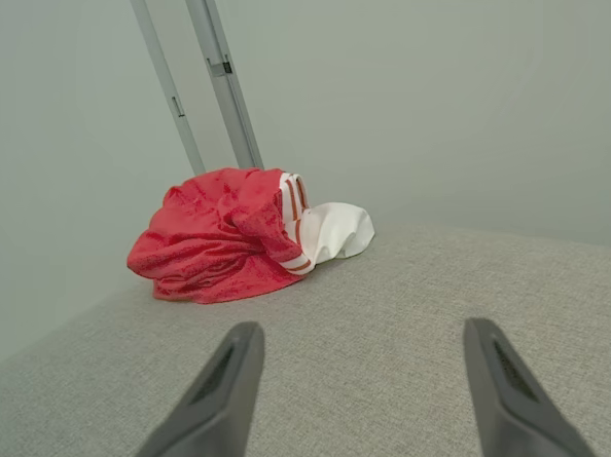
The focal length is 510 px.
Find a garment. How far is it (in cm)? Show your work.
Position in the image: (238, 236)
Edges: (129, 254), (358, 208)
Apparent size = √((358 − 129)² + (254 − 208)²) = 234 px
Real size ≈ 20.2 cm
Distance from the camera = focal length × real size / apparent size = 510 × 20.2 / 234 = 44.0 cm
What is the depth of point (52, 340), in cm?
44.2
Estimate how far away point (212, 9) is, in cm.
90.1
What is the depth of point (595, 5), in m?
0.543
